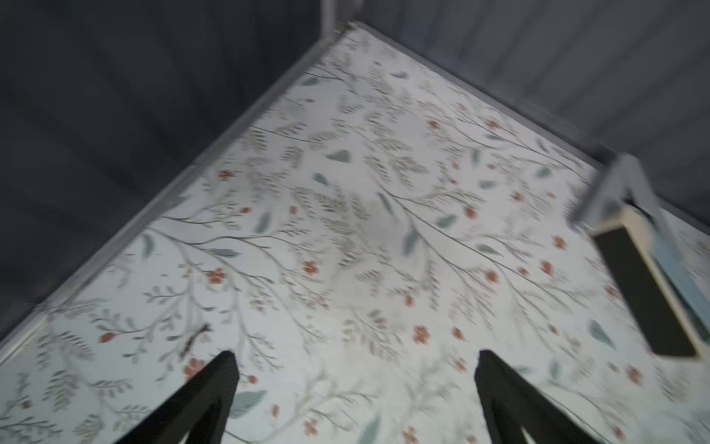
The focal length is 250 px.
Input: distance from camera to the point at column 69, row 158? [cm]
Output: 20.0 centimeters or so.
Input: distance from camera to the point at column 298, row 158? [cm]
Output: 30.7 centimeters or so.
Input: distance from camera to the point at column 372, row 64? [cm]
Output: 38.7 centimeters or so.
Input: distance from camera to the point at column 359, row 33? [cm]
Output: 41.0 centimeters or so.
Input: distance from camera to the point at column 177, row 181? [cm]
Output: 27.4 centimeters or so.
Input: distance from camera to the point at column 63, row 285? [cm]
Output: 22.3 centimeters or so.
